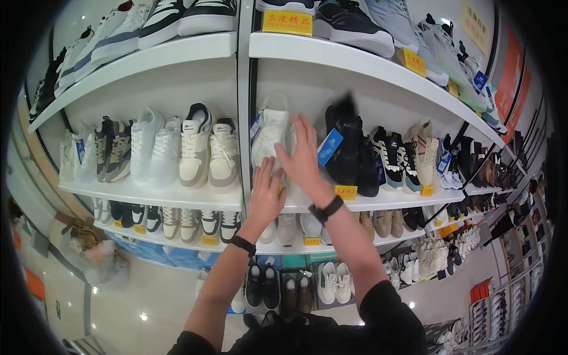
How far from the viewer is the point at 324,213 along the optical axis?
1.243ft

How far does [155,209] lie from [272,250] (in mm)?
623

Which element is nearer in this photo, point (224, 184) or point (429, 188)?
point (224, 184)

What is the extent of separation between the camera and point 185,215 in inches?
28.83

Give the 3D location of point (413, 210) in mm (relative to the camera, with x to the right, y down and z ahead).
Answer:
(828, 206, 915)

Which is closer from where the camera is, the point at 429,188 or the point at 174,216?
the point at 429,188

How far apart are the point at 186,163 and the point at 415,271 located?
1.467 metres

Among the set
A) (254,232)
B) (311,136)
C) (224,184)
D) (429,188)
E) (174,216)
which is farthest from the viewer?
(174,216)

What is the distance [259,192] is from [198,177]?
0.185 metres

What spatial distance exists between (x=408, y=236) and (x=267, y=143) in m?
0.963

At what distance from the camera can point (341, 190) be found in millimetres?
509

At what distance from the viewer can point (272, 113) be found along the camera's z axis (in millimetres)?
415

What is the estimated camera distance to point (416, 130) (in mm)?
600

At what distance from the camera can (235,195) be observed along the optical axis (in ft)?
1.616

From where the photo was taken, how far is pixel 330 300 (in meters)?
0.841

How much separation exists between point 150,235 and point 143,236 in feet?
0.253

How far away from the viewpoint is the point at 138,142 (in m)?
0.435

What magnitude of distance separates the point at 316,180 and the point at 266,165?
14.2cm

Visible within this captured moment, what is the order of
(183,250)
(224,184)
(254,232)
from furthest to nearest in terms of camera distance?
(183,250) > (224,184) > (254,232)

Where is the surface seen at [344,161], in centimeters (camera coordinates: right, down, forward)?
(17.6, -4.9, 49.6)

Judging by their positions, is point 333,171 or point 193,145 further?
point 333,171

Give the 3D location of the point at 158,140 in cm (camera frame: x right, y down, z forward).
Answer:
(-39.6, -12.0, 47.3)

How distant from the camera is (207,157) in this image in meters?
0.507
